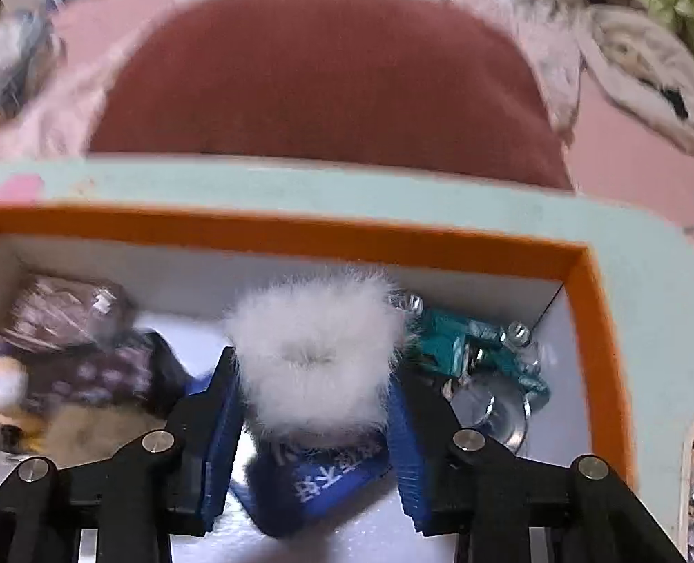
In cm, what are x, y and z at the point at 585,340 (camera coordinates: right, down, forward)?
(7.3, 1.9, 11.5)

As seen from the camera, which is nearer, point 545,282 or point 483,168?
point 545,282

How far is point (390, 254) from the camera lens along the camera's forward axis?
13.0 cm

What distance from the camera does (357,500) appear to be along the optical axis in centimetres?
12.9

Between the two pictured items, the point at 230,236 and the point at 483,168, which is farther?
the point at 483,168

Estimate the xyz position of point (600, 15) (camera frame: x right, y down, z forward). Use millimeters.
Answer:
(474, -463, 555)

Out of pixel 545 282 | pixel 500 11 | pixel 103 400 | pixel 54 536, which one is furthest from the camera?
pixel 500 11

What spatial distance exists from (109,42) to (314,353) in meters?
0.922

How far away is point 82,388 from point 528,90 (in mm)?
306

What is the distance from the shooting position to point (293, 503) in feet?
0.366

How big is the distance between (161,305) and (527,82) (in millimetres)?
271

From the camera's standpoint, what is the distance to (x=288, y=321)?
0.117 m

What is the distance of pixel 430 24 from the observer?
23.4 cm

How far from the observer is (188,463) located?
0.232 ft

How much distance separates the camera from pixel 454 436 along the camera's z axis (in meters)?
0.080

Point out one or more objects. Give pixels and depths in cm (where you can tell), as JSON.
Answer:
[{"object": "red cushion", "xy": [325, 81], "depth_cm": 22.5}, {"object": "white fluffy hair ring", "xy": [311, 337]}, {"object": "purple patterned packet", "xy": [70, 323], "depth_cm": 15.3}]

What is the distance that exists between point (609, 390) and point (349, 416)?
0.071m

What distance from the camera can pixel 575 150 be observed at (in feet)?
1.500
